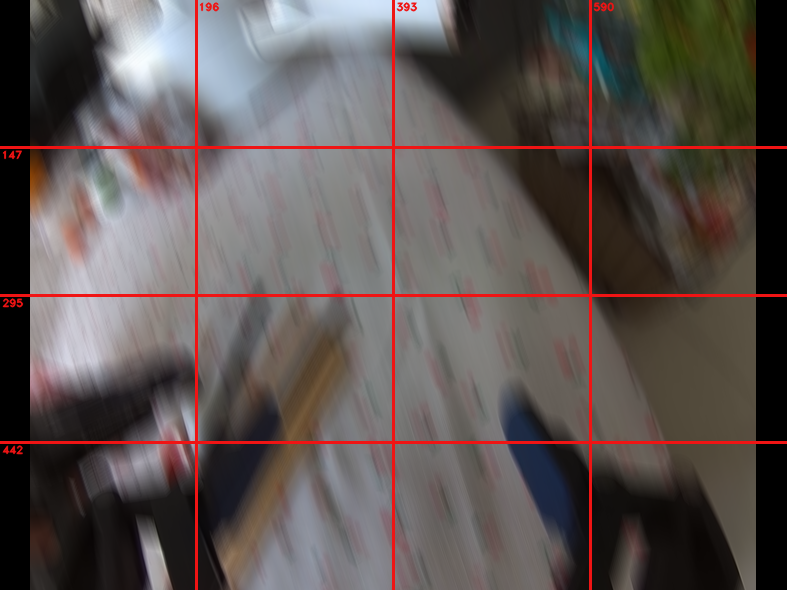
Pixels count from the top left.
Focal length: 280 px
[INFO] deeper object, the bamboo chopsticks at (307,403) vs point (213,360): point (213,360)
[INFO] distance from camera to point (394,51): 30 cm
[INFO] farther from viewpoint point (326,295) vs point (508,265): point (326,295)
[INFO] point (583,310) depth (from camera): 17 cm
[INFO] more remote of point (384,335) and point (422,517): point (384,335)
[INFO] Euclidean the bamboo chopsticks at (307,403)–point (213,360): 9 cm
